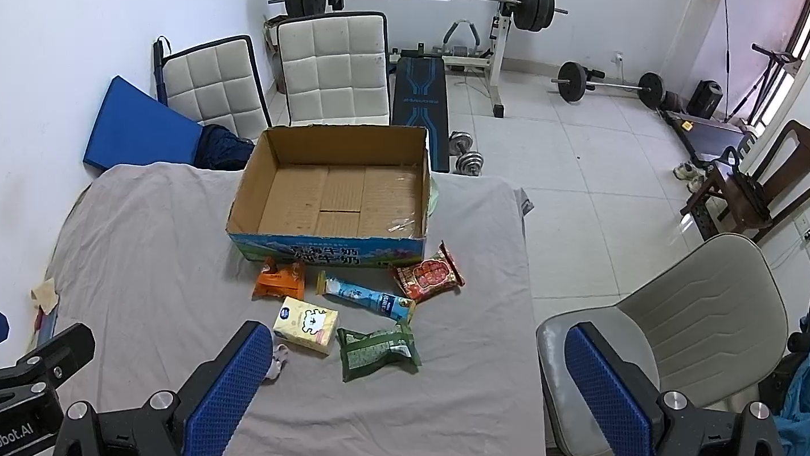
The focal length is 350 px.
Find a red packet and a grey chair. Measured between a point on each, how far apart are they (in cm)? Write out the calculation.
Red packet: pixel (427, 273), depth ≈ 57.2 cm
Grey chair: pixel (666, 332), depth ≈ 74.4 cm
Offset across the image ≈ 68.4 cm
Depth offset = 74.4 - 57.2 = 17.2 cm
Distance = √(offset across the image² + depth offset²) = √(68.4² + 17.2²) = 70.5 cm
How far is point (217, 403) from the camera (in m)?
0.077
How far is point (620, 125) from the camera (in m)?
2.072
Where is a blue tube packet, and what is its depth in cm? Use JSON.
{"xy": [364, 292], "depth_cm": 55.5}
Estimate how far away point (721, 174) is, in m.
1.294
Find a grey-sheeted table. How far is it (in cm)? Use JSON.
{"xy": [153, 259], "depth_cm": 57.1}
